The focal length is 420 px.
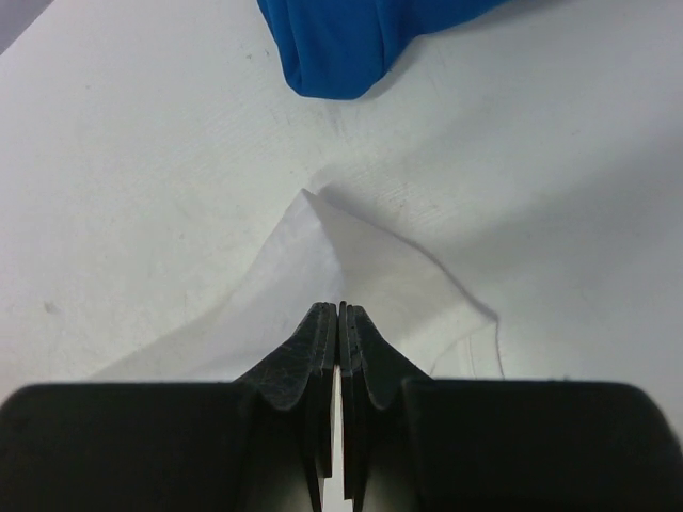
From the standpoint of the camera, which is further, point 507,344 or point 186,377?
point 186,377

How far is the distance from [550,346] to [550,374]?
0.022 m

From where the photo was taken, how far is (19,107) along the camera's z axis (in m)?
0.440

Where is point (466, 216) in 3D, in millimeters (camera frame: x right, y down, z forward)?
(95, -29, 312)

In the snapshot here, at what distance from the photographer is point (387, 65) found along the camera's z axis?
0.295m

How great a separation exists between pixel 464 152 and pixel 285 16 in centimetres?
15.8

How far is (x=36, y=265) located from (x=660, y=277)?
0.574m

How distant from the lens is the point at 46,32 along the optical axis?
419mm

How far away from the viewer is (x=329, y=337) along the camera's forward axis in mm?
106

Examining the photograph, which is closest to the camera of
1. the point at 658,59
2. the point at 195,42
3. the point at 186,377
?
the point at 658,59

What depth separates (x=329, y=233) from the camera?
0.342 meters

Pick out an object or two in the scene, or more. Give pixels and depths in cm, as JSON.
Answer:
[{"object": "white cloth", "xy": [319, 262], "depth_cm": 34.7}, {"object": "blue t-shirt", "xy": [342, 44], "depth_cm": 28.1}]

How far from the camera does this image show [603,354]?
292 mm

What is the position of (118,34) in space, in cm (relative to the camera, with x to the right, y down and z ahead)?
(-20.8, -20.8, 39.2)

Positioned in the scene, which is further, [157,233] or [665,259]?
[157,233]

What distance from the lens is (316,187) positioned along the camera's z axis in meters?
0.346

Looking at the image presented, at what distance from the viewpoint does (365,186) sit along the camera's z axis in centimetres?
33.3

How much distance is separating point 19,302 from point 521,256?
52.2 cm
